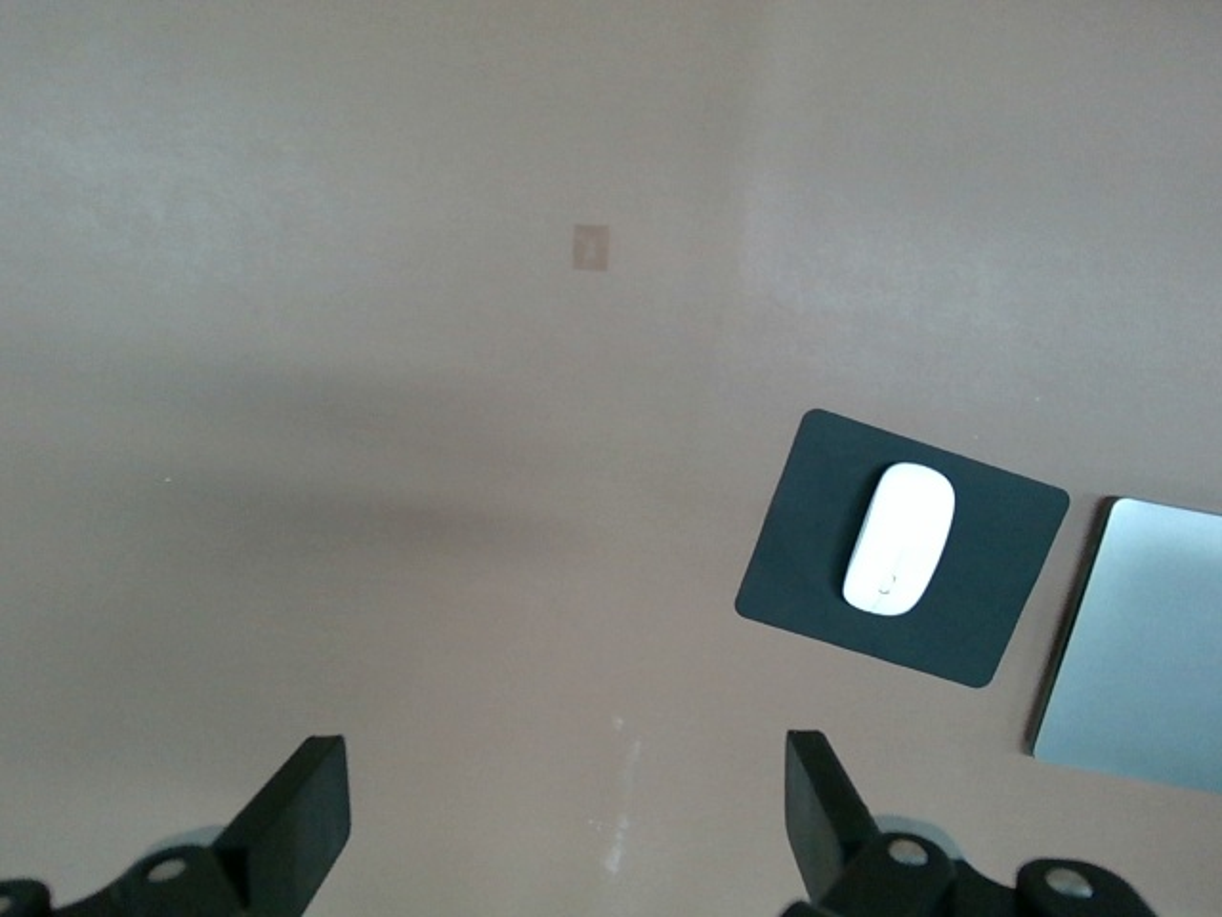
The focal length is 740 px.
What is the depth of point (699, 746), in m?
0.569
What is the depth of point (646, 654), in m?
0.555
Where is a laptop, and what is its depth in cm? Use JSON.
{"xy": [1135, 640], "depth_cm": 54.3}
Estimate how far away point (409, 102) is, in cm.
48.4
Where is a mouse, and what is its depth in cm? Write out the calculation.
Position in the image: (900, 539)
Endpoints: (874, 615), (927, 469)
Span in pixels = sqrt((927 - 874)^2 + (615 - 469)^2) = 155 px
Physical span ≈ 10.9 cm
Depth = focal length * physical span / span in pixels = 740 * 10.9 / 155 = 52.0 cm
